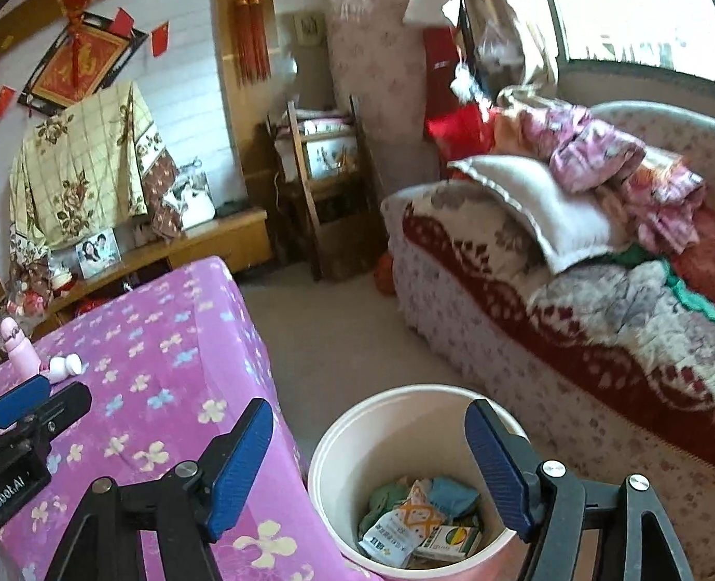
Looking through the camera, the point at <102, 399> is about 35.8 centimetres away.
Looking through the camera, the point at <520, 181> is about 60.8 centimetres away.
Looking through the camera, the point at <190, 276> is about 75.4 centimetres away.
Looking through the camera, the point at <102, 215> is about 127.7 centimetres away.
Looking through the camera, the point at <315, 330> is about 127.0 centimetres away.
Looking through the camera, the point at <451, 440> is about 43.8 centimetres away.
